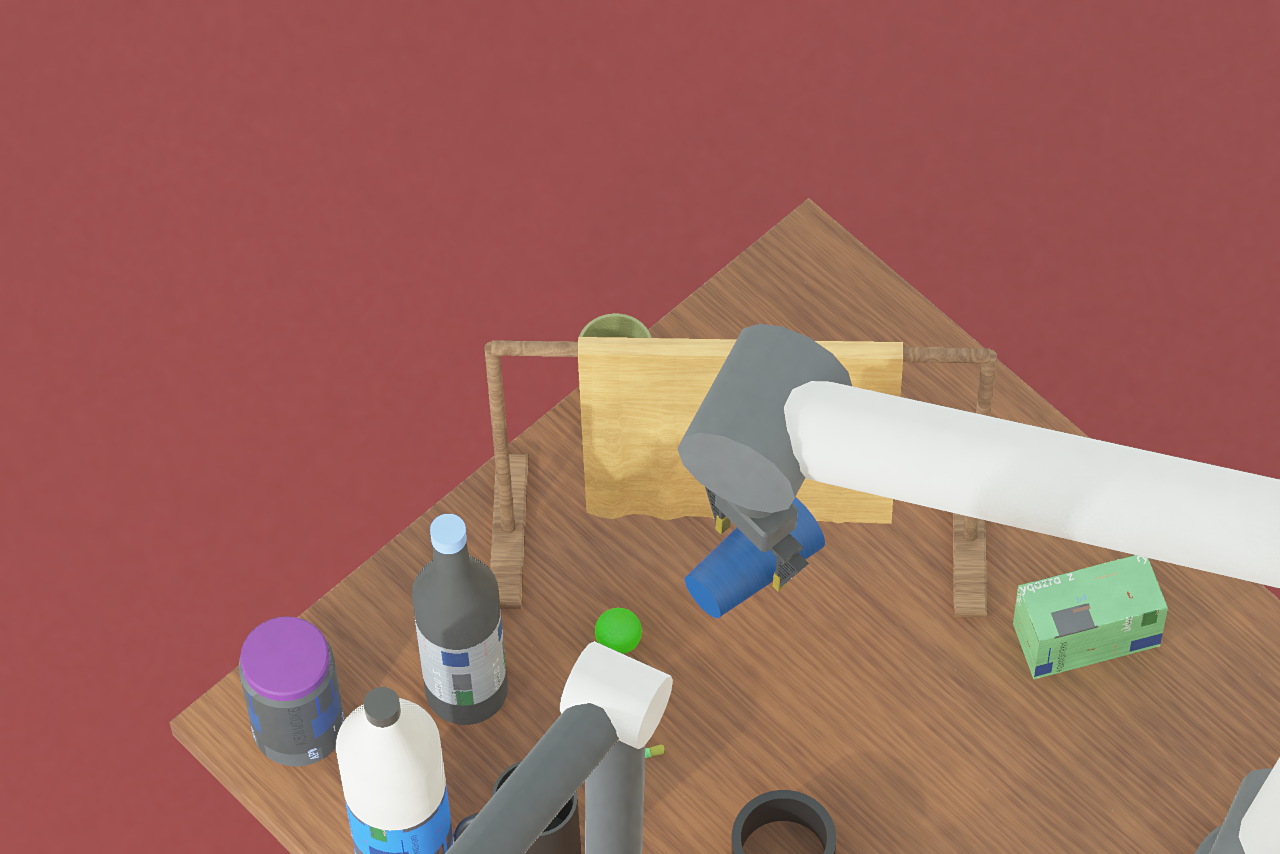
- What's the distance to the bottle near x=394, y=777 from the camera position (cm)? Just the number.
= 345
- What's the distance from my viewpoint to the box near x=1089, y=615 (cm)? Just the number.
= 370
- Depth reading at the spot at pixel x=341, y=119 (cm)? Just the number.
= 511
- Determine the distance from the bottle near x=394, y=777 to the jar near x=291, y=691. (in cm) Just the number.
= 19
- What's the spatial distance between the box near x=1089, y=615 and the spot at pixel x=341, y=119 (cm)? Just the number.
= 170
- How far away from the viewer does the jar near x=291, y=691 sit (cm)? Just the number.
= 360
